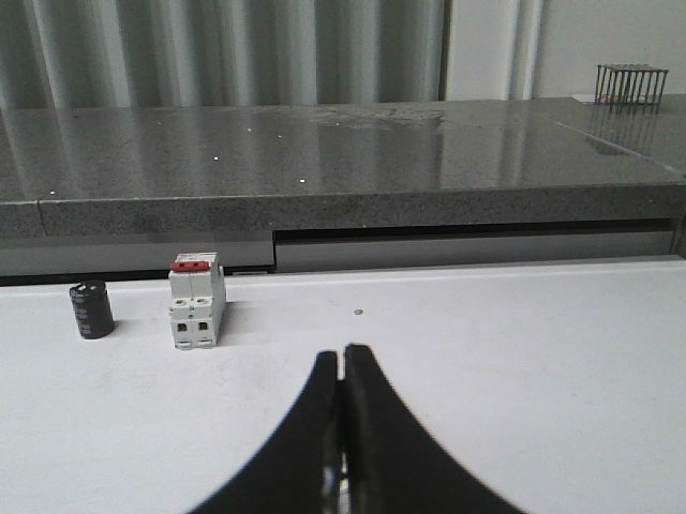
Guess how far point (66,250) is from the lens. Give it in centimetres. Roughly is fine. Just the number.
57

The black cylinder at (91,308) is how far from the camera? Give it in centimetres. Roughly is fine. Just the number.
47

how far away is point (66,250) from the red switch at (195,303)
Give it in centimetres. Roughly is fine. Just the number.
21

Give me the depth of the red switch at (195,303). Give it in centimetres. Roughly is fine. Just the number.
45

